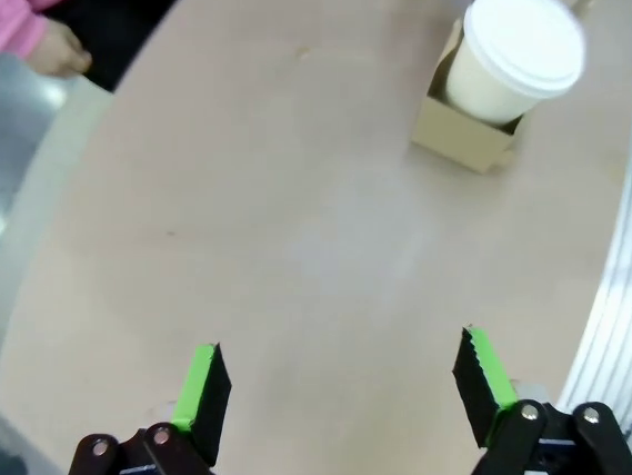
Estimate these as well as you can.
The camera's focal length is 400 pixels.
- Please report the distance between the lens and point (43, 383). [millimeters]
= 390
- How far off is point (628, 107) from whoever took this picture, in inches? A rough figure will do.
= 15
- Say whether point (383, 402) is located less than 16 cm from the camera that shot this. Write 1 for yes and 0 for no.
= 0
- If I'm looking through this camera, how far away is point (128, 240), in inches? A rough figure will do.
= 16
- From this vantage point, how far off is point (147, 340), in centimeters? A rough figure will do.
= 39
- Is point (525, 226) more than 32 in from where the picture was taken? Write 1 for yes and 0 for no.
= 0
